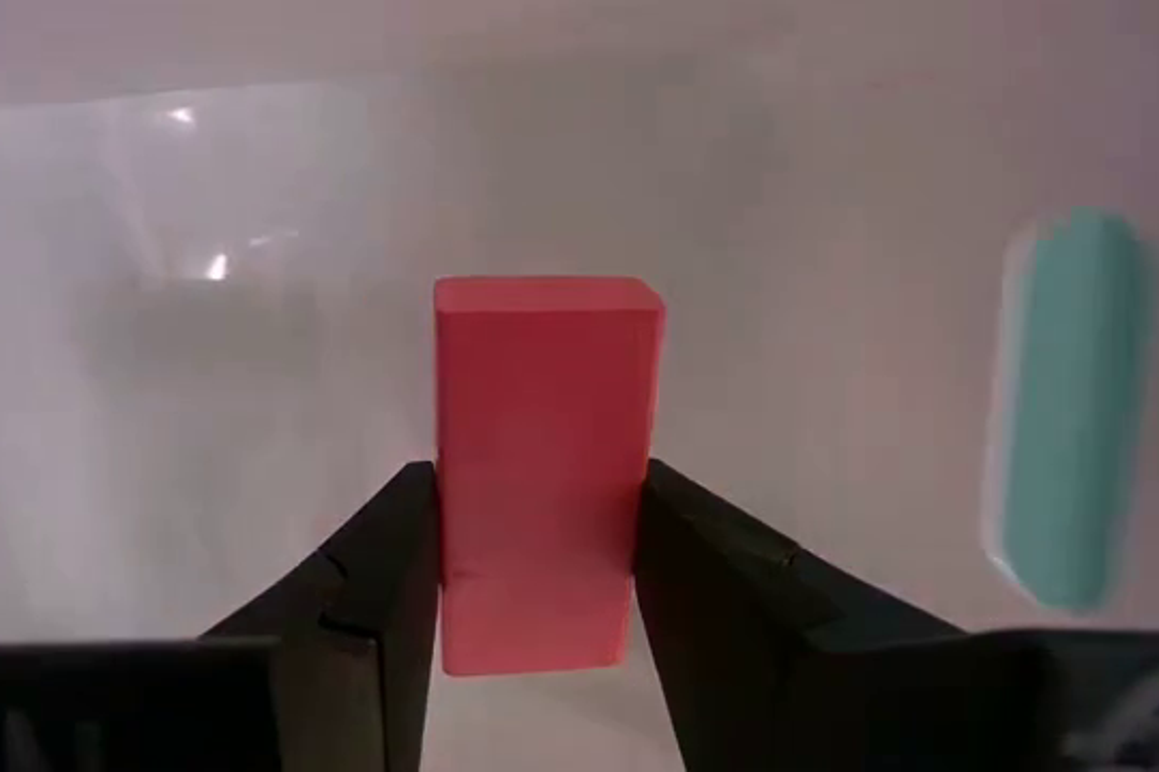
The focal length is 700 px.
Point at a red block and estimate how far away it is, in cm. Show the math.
Position in the image: (546, 342)
Opposite edges: (438, 476), (642, 476)
Size in pixels = 642 - 438 = 204 px
True size: about 2.7 cm
Distance = focal length * true size / size in pixels = 700 * 2.7 / 204 = 9.3 cm
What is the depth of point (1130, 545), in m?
0.176
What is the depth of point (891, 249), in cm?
14.8
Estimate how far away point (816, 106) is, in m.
0.139
